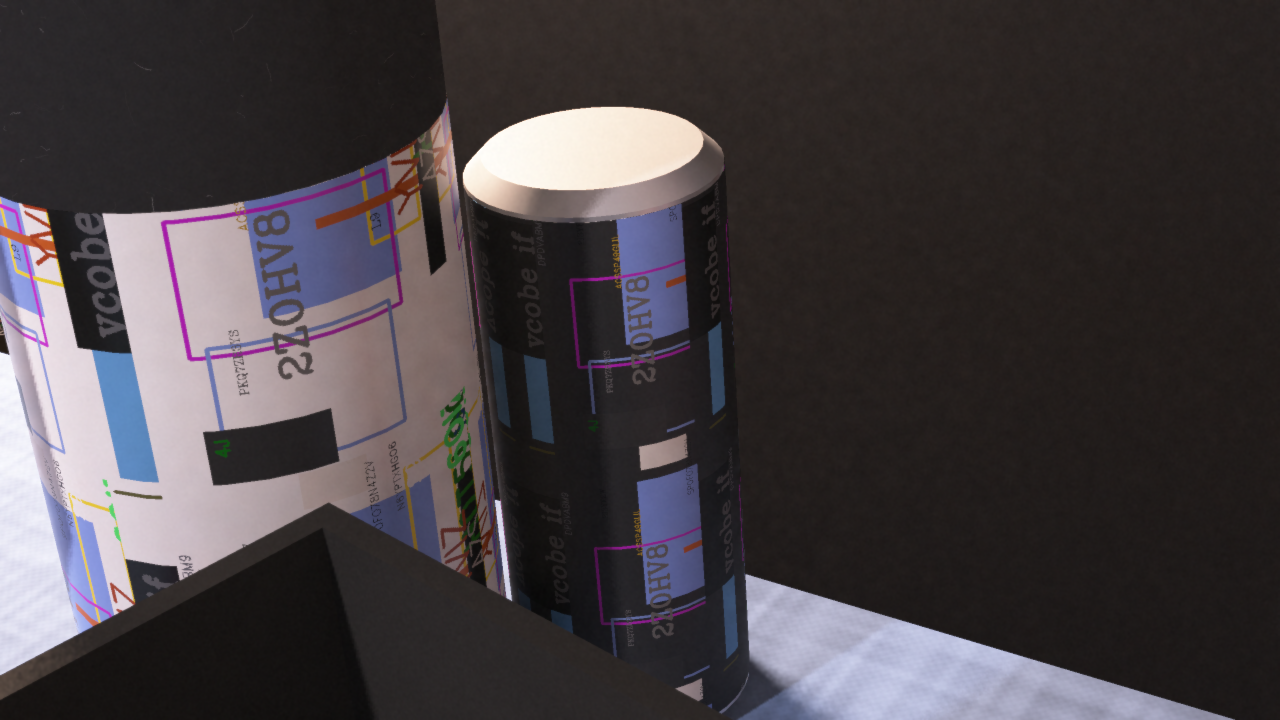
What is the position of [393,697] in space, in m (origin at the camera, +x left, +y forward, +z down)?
(0.038, 0.302, 0.052)

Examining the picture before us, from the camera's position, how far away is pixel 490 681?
0.916 ft

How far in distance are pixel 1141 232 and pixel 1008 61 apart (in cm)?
6.5

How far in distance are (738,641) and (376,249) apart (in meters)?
0.143

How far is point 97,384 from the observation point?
340 millimetres

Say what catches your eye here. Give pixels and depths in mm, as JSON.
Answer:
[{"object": "can", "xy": [616, 386], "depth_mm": 388}]

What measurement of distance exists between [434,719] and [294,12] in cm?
11.5

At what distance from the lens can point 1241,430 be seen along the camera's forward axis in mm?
597

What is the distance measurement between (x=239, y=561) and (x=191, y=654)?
1.5 cm

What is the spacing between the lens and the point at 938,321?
641 millimetres

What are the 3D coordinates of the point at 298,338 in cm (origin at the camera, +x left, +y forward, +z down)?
(5.9, 33.7, -0.4)

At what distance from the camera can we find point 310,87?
32.1cm

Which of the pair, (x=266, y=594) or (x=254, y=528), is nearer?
(x=266, y=594)

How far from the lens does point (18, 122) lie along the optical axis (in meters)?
0.320

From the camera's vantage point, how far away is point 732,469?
0.416m

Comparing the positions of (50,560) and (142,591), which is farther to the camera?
(50,560)

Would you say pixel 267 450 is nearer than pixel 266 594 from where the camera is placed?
No

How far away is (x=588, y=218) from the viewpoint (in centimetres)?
37.1
